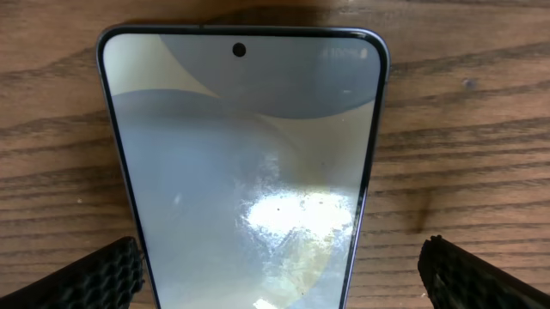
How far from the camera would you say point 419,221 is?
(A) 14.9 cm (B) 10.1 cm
(B) 10.1 cm

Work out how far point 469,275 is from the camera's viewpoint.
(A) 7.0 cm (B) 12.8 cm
(A) 7.0 cm

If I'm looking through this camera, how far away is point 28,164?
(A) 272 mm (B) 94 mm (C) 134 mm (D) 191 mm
(B) 94 mm

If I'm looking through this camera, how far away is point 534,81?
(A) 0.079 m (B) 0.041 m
(A) 0.079 m

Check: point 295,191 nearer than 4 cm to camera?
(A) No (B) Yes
(A) No

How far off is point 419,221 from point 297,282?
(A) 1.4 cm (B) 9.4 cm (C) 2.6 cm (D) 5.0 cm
(D) 5.0 cm

